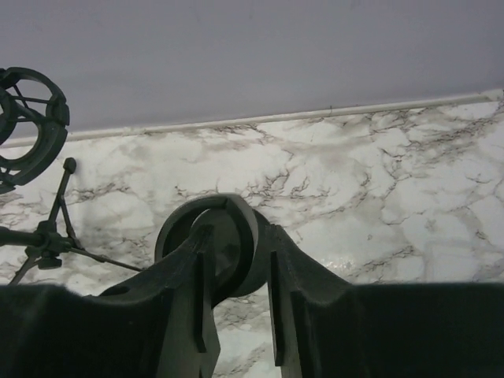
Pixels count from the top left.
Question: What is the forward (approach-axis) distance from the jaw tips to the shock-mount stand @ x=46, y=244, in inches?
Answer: 3.3 in.

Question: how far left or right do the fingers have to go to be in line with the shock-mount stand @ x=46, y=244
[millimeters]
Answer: Left: 210 mm.

